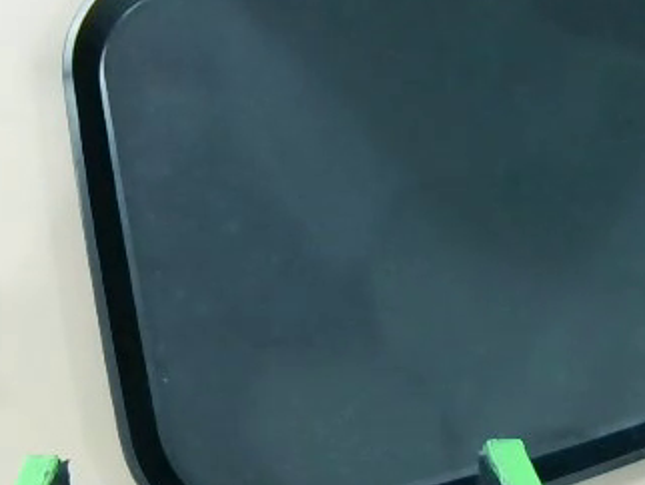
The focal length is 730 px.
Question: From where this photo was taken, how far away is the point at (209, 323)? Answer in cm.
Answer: 28.3 centimetres

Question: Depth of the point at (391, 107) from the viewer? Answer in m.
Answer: 0.320 metres

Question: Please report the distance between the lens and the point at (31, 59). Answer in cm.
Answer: 30.1 centimetres

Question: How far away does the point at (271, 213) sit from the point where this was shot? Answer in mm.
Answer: 298 millimetres

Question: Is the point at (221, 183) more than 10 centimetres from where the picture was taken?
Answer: yes

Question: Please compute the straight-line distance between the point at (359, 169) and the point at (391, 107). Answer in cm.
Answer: 3.4 centimetres

